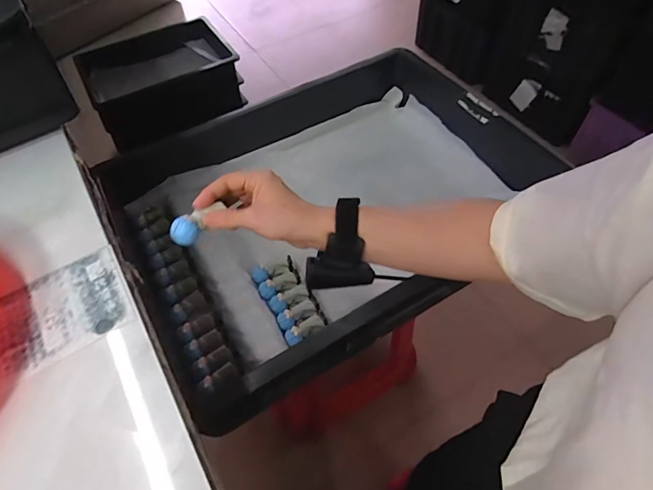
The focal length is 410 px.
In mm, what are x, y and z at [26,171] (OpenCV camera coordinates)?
(-309, -77, 411)

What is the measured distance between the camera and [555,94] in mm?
1322

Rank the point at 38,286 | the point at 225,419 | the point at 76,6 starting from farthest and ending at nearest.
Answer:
the point at 76,6 → the point at 225,419 → the point at 38,286

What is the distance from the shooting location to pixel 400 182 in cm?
74.7

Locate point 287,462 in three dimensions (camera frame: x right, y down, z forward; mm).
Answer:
(-83, 444, 883)

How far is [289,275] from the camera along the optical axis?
0.61 meters

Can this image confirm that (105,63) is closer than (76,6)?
Yes

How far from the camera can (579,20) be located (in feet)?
3.78

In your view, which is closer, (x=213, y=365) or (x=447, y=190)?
(x=213, y=365)

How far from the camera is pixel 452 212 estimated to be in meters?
0.40

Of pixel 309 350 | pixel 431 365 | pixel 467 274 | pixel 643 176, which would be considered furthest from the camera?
pixel 431 365

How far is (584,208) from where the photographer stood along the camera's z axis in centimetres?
26.5

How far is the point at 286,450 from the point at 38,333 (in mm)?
689

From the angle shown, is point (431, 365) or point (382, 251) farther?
point (431, 365)

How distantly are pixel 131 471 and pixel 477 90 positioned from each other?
1656 mm

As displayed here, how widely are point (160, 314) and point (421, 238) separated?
38.8 cm

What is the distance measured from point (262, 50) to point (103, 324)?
1.76 m

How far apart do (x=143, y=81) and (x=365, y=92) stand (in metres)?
0.93

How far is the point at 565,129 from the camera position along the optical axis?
1394 millimetres

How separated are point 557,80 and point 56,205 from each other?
1.40 m

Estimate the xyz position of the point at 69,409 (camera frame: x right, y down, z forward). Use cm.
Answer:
(-17.7, 11.3, 28.7)

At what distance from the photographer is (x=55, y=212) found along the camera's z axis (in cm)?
37.7

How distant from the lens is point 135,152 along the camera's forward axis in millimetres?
647
